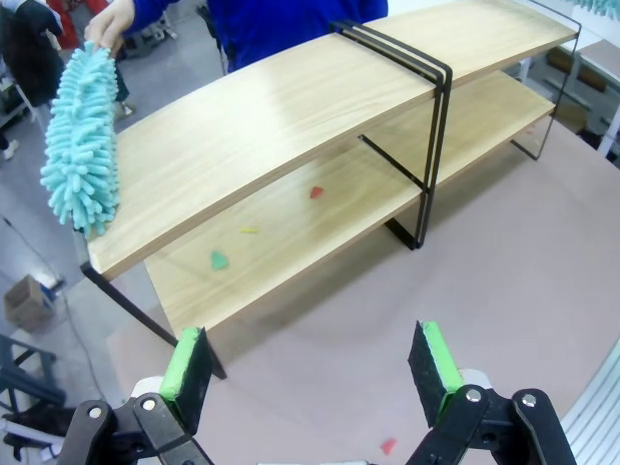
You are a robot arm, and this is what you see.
(1) Which of the surface at (220, 306) and the surface at (453, 215) is at the front, depth-wise?
Solution: surface at (220, 306)
(2) Which of the surface at (345, 189) and the surface at (24, 415) is at the front, depth-wise?
Solution: surface at (345, 189)
(3) Which of the surface at (560, 447) and the surface at (505, 227) is at the front, depth-wise?
Solution: surface at (560, 447)
(4) How far off is the surface at (385, 130) from whoever took this picture, in cm? Leave out the unit.
Solution: 59.9
(5) How far apart are the surface at (560, 447) and the surface at (385, 130) in real space, point to point, in cm? Leave out the unit.
Solution: 58.5
